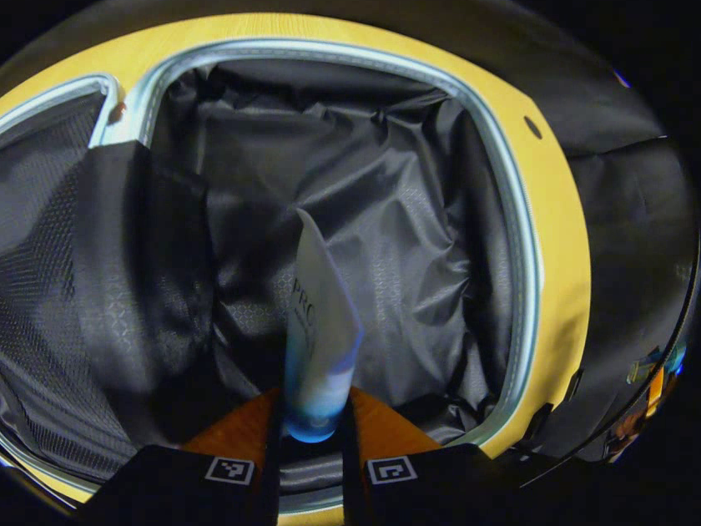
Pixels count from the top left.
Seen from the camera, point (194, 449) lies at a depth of 0.060 metres.
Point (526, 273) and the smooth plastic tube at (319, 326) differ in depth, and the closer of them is the smooth plastic tube at (319, 326).
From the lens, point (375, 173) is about 0.188 metres away.
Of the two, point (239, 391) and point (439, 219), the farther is point (439, 219).
